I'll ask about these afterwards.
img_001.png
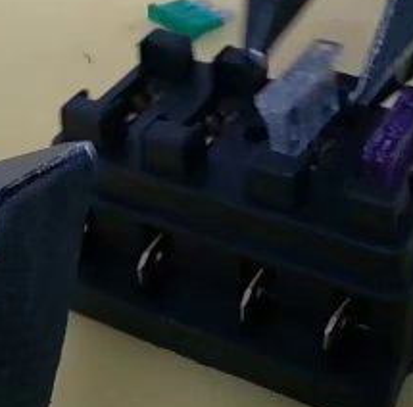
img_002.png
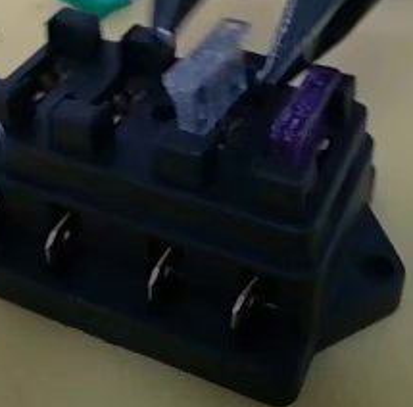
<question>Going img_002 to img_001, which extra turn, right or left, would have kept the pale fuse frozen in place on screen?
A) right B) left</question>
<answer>A</answer>
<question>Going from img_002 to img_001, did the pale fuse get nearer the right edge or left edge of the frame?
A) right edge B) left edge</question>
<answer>A</answer>
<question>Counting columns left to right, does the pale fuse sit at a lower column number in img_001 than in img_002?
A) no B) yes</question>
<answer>A</answer>
